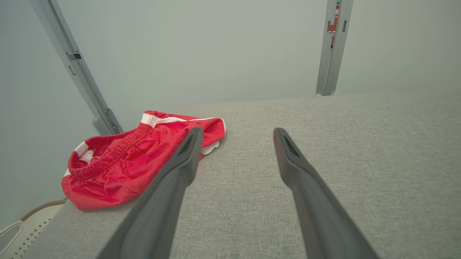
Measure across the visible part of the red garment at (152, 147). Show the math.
Actual size ≈ 24.6 cm
Endpoints: (63, 191), (217, 117)
Apparent size = sqrt((217 - 63)^2 + (191 - 117)^2) = 171 px
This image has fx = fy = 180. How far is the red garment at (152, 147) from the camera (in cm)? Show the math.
Depth = focal length * actual size / apparent size = 180 * 24.6 / 171 = 25.9 cm
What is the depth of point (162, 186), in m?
0.070
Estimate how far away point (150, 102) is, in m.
0.799
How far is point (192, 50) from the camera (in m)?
0.660
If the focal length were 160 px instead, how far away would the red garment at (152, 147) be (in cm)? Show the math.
Depth = focal length * actual size / apparent size = 160 * 24.6 / 171 = 23.0 cm
